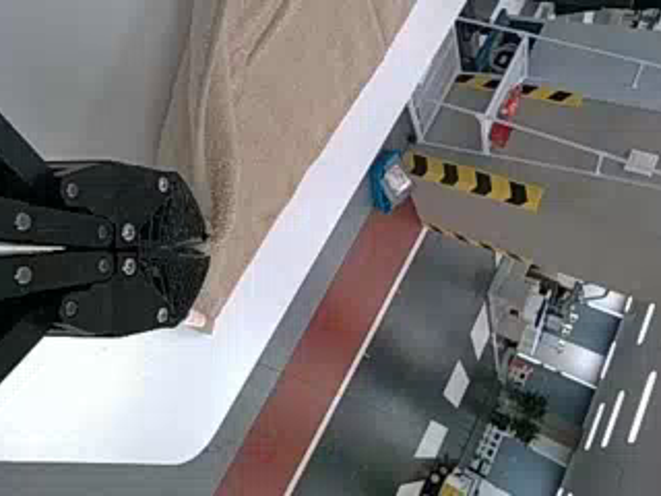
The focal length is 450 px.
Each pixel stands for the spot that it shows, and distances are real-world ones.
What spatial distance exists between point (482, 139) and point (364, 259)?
937mm

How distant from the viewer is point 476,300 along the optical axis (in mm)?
6113

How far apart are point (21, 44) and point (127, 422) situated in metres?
0.32

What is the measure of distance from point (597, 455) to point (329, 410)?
30.086ft

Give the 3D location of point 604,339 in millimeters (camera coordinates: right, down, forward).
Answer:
(8500, 2856, 13344)

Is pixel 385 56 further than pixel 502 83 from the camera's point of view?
No

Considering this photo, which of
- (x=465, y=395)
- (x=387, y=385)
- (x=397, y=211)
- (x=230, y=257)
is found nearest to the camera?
(x=230, y=257)

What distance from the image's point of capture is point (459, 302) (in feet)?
17.08

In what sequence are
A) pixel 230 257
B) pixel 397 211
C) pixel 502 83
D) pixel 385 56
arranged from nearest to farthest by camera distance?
pixel 230 257 < pixel 385 56 < pixel 502 83 < pixel 397 211

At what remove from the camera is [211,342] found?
19.32 inches

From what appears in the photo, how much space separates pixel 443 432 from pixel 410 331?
4.56 metres

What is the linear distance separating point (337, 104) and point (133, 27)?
243 mm

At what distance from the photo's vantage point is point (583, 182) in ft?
6.91

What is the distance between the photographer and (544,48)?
8.365 feet

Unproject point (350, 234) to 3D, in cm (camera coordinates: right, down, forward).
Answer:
(10.9, -7.1, 238.4)

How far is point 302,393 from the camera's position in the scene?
101.31 inches

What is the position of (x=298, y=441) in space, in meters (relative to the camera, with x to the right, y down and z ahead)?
(-0.190, 1.178, 2.747)

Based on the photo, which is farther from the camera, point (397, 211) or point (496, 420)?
point (496, 420)

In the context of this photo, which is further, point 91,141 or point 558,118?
point 558,118

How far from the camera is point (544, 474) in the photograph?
1329.5cm

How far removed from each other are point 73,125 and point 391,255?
8.822ft

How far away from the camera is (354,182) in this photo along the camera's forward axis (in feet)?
2.05

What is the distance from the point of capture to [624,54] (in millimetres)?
2419
